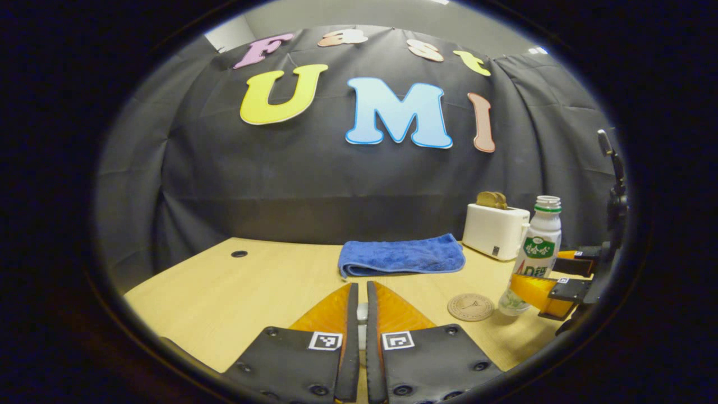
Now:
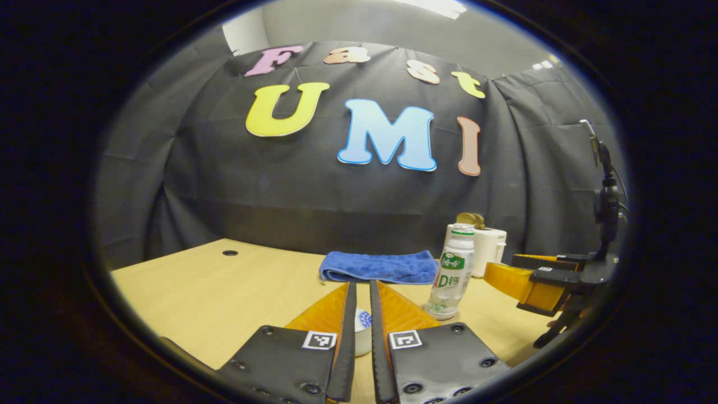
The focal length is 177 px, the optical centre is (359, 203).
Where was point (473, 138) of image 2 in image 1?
[485, 114]
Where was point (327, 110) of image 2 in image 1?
[328, 91]
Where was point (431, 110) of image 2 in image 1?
[439, 87]
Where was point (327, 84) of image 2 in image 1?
[325, 65]
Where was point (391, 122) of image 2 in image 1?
[400, 99]
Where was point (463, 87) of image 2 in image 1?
[468, 65]
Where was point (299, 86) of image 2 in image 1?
[295, 70]
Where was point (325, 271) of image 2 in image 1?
[345, 267]
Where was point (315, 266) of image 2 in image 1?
[333, 260]
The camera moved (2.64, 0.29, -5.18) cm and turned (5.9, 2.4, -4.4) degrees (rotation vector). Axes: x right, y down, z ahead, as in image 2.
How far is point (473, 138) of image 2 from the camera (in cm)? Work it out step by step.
Same point in image 1: (485, 114)
Lens distortion: too large to triangulate
Depth ~ 67.7 cm
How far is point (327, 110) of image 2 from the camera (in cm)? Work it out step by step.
Same point in image 1: (328, 91)
Lens distortion: too large to triangulate
Depth ~ 64.7 cm
